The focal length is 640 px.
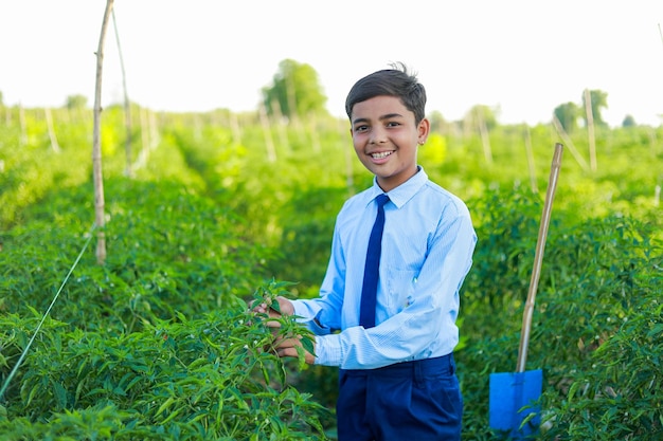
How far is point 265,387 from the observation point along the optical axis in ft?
7.22

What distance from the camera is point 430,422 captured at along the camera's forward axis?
2072 mm

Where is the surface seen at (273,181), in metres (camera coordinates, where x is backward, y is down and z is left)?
(-11.82, -0.72, 1.06)

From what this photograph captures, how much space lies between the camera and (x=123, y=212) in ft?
16.4

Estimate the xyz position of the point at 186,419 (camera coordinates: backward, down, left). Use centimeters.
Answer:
(-172, 53, 39)

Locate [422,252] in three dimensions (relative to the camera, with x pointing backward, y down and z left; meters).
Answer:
(-2.09, 0.10, -0.29)

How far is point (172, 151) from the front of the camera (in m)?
17.3

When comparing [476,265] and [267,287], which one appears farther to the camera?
[476,265]

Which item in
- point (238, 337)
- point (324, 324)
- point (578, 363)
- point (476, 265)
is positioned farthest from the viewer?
point (476, 265)

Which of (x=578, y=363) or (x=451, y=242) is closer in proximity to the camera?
(x=451, y=242)

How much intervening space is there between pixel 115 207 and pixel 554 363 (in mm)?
3583

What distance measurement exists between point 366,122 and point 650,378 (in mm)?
1342

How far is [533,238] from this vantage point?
3.77 metres

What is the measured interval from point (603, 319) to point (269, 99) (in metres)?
61.1

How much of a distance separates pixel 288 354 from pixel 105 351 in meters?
0.60

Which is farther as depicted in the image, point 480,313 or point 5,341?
point 480,313

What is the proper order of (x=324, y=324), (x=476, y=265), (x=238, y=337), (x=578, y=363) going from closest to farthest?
1. (x=238, y=337)
2. (x=324, y=324)
3. (x=578, y=363)
4. (x=476, y=265)

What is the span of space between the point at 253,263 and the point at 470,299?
1.43m

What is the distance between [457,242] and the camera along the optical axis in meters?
2.02

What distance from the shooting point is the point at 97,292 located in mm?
3084

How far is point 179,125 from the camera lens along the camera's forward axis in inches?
1432

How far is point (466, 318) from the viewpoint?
4043 mm

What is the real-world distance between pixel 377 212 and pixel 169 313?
63.9 inches
